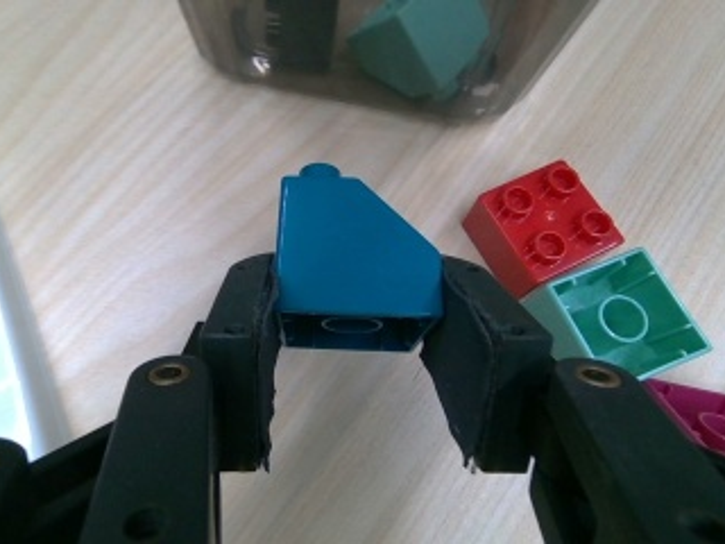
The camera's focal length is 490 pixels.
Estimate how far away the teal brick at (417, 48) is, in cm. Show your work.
True size ≈ 3.8 cm
Endpoints: (352, 48), (479, 48)
Size in pixels = 479 − 352 = 127 px
Distance = focal length × true size ÷ size in pixels = 490 × 3.8 ÷ 127 = 14.7 cm
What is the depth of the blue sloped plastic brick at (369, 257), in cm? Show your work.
True size ≈ 3.3 cm
Endpoints: (277, 257), (440, 257)
Size in pixels = 440 − 277 = 163 px
Distance = focal length × true size ÷ size in pixels = 490 × 3.3 ÷ 163 = 9.9 cm
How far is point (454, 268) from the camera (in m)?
0.101
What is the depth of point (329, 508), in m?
0.135
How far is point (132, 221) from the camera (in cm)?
16.6
